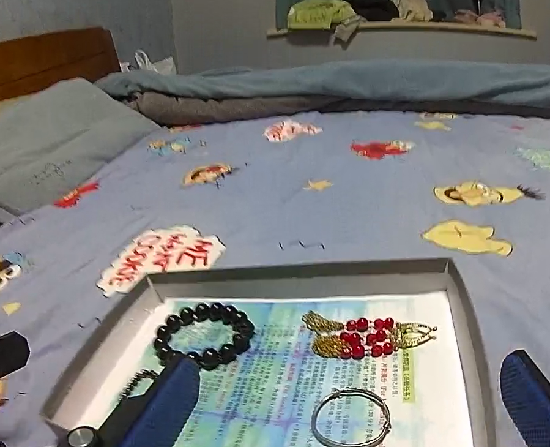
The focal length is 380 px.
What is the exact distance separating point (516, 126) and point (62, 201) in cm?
107.1

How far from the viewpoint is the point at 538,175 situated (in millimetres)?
496

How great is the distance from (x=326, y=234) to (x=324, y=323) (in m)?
0.157

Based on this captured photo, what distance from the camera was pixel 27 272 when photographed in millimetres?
479

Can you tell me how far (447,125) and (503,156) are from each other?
27.6 cm

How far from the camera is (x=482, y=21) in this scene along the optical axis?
6.091 ft

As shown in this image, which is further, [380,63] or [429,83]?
[380,63]

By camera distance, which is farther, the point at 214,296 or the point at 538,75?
the point at 538,75

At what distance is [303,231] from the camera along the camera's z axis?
0.457 meters

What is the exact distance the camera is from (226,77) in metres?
1.230

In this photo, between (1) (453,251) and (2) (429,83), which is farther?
(2) (429,83)

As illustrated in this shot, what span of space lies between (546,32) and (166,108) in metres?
2.094

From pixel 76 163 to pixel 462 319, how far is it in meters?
0.935

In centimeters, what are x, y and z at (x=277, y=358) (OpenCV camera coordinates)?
(0.0, 10.2, 27.4)

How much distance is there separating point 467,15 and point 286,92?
5.968ft

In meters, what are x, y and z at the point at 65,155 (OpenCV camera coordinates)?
(-0.560, -0.185, 0.873)

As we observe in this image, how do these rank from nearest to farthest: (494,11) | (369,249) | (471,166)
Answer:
1. (369,249)
2. (471,166)
3. (494,11)

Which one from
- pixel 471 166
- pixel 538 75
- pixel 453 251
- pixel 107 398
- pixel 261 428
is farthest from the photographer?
pixel 538 75

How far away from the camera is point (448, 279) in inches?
11.10

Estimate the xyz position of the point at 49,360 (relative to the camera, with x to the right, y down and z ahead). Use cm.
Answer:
(-23.2, 12.7, 30.9)

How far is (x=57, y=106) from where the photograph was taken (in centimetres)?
101.8

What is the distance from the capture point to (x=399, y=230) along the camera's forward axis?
414 mm

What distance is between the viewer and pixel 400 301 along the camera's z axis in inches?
11.67
